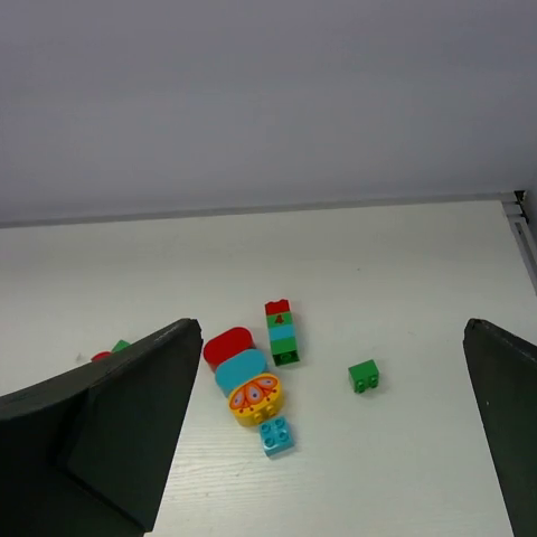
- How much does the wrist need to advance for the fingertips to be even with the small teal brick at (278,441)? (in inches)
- Approximately 3.4 in.
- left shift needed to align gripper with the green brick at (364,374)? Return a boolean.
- False
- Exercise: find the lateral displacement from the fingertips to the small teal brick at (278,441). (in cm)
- 5.6 cm left.
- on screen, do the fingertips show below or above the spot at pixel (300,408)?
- Above.
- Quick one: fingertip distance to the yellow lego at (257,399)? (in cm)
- Approximately 37.4 cm.
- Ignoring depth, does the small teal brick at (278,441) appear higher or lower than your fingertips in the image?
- Lower.
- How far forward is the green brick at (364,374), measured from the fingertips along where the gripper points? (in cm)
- Approximately 15.7 cm.
